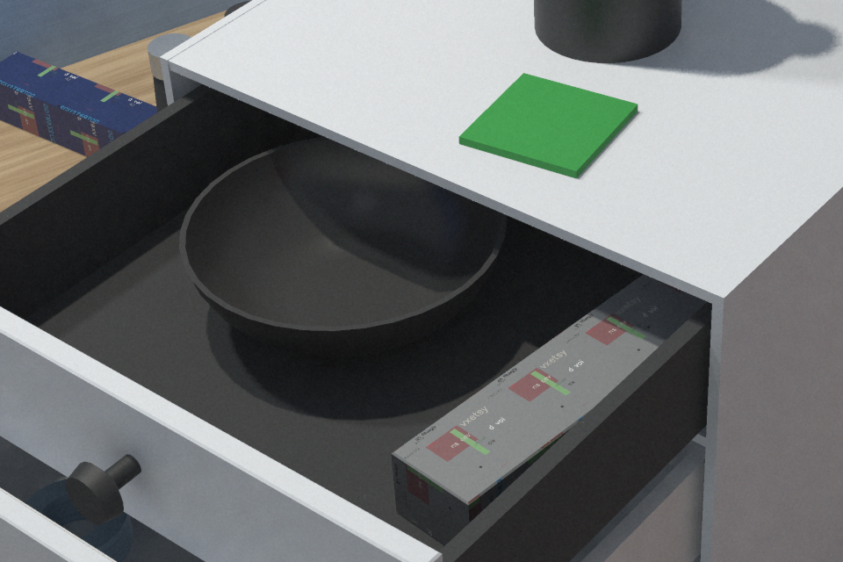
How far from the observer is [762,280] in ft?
2.78

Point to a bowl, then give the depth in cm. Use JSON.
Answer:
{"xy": [335, 250], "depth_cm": 99.0}

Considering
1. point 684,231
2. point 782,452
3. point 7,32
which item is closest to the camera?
point 684,231

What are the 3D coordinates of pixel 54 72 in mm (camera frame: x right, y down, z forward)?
(-298, -170, 1574)

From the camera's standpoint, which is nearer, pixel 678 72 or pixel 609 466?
pixel 609 466

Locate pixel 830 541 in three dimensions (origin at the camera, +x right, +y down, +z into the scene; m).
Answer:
(0.222, 0.141, 1.047)

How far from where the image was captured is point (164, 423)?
791 mm

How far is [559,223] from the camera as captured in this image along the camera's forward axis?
34.24 inches

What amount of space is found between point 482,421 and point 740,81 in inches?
9.36

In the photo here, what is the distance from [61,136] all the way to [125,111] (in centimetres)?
6.7

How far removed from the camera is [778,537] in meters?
0.98

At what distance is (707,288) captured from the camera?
82.7 centimetres

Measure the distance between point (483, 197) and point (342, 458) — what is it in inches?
5.36

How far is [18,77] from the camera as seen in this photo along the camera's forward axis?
1.57 m

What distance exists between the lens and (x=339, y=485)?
2.826 ft

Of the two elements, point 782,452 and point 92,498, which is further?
point 782,452

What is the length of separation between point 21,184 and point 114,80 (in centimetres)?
15.8

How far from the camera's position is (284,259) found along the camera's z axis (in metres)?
0.98
